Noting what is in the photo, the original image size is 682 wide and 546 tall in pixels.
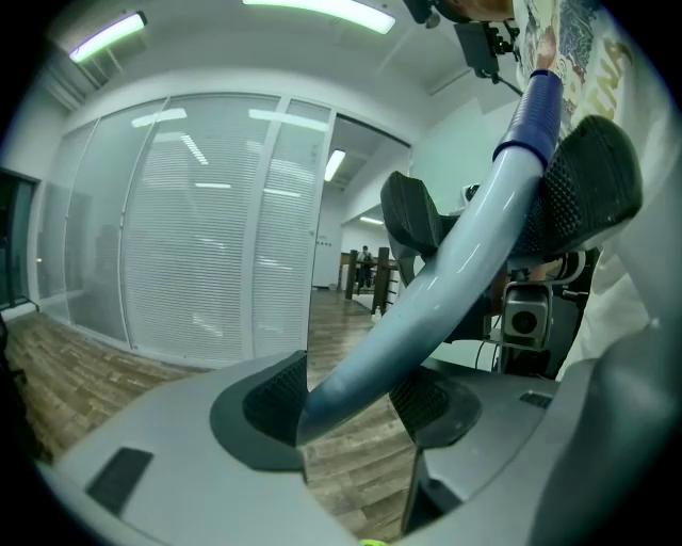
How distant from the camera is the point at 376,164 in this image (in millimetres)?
3159

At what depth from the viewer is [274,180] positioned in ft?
3.759

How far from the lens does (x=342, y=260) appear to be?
5266 mm

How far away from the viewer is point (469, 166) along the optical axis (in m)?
0.962

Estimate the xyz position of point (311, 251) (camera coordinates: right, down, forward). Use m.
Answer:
(-0.279, -0.174, 1.317)

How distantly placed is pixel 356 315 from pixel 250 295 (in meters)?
2.298

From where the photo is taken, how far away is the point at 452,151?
1.082 metres

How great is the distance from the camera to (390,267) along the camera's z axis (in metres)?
2.785

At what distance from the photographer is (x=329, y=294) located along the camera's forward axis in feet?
15.387

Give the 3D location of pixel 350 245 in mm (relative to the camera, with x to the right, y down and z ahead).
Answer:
(157, -834, 5075)

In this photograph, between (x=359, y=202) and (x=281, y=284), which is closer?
(x=281, y=284)

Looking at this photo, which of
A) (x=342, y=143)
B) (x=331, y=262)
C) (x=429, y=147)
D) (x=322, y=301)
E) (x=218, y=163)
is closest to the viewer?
(x=218, y=163)

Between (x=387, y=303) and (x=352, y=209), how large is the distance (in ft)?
9.414

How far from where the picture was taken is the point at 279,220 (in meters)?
1.201

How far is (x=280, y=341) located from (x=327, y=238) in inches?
162.76

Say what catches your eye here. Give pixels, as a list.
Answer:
- dark blue ribbed grip (537, 112)

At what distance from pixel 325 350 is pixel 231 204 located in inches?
68.28

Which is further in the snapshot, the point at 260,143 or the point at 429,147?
the point at 429,147
